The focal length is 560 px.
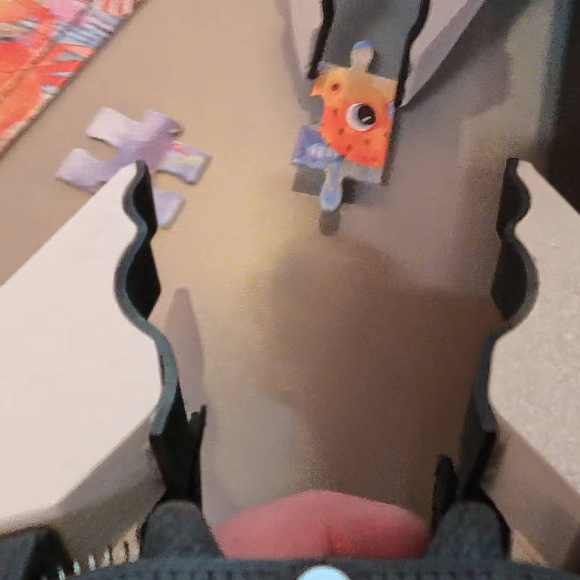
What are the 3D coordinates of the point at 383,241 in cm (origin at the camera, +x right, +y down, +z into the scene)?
(3.7, -2.0, 21.2)

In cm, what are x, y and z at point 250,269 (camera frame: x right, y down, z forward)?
(-1.4, -0.9, 20.8)

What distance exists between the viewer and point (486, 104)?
0.737 ft

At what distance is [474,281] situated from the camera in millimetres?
209

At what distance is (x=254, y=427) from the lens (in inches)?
7.76

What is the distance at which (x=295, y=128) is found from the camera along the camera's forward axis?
22.0cm

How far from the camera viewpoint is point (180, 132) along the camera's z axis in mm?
219

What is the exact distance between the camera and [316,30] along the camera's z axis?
0.614 feet

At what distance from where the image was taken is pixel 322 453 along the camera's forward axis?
196 mm

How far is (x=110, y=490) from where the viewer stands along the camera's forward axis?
70mm

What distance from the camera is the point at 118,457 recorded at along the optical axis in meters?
0.07
